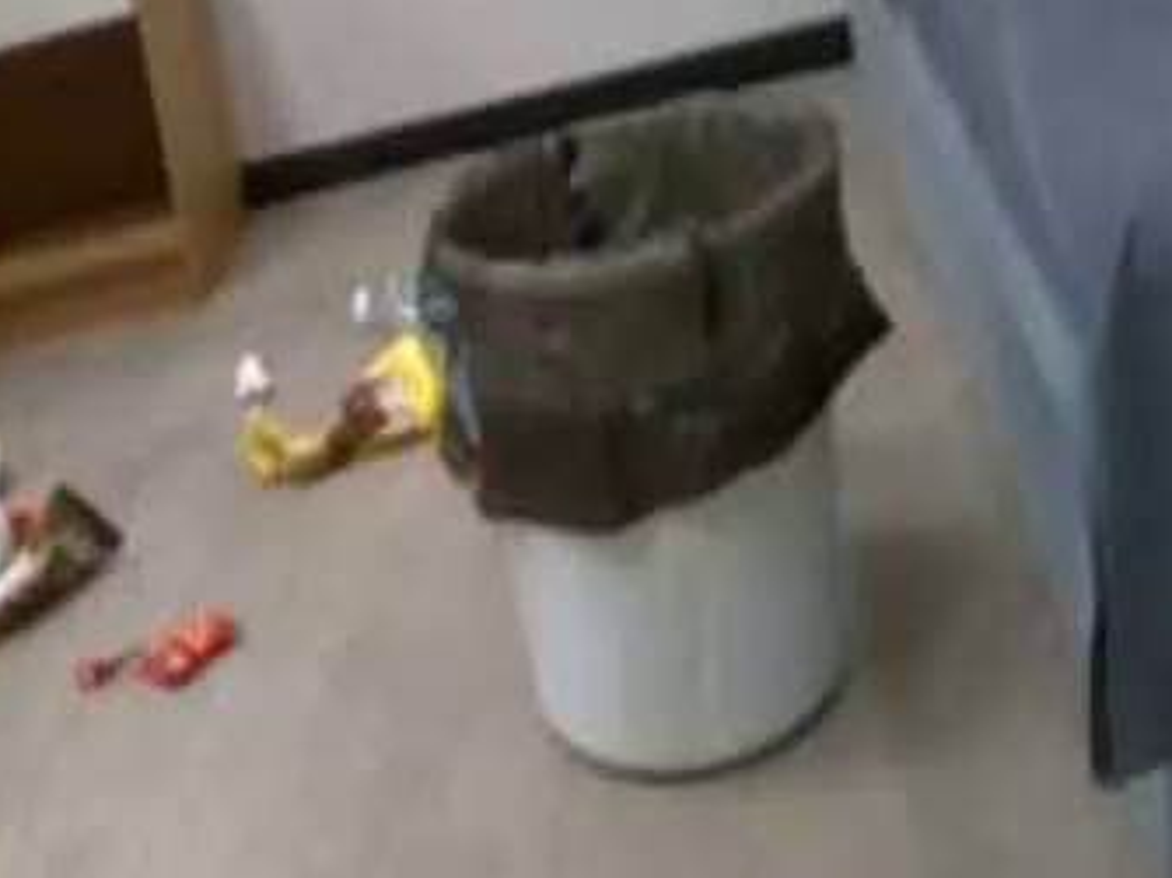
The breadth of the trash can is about 21.2 cm.
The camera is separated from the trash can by 93.0 cm.
